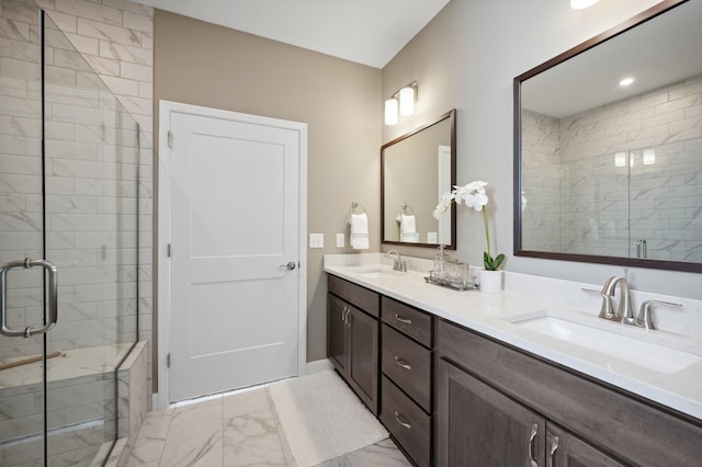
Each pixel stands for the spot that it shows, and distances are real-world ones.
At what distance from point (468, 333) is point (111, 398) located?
6.09 feet

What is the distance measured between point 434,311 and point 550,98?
44.6 inches

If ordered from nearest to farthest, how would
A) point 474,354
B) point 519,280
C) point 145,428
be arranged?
point 474,354 < point 519,280 < point 145,428

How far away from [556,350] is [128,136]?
242 centimetres

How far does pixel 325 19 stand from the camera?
2107mm

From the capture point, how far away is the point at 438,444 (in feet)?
4.20

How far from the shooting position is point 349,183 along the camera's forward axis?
2613mm

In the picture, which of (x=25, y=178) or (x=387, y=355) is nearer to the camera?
(x=25, y=178)

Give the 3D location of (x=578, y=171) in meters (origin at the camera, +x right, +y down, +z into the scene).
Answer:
(0.98, -0.27, 1.28)

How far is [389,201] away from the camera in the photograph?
2.62m

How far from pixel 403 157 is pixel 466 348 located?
5.52 ft

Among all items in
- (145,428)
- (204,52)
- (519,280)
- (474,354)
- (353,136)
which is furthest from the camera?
(353,136)

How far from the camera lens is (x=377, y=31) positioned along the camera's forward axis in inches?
88.3

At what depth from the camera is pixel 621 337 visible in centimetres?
105

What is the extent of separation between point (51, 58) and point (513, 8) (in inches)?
86.3

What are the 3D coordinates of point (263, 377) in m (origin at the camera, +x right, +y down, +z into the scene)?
(-0.67, 1.12, 2.30)

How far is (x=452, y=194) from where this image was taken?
175cm

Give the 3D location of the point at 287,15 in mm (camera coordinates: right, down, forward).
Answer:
(-441, -1524, 2084)

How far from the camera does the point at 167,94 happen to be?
2027 mm

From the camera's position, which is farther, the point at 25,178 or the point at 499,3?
the point at 499,3

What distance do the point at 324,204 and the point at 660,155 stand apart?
77.6 inches

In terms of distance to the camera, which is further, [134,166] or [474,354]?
[134,166]

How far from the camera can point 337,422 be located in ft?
6.00
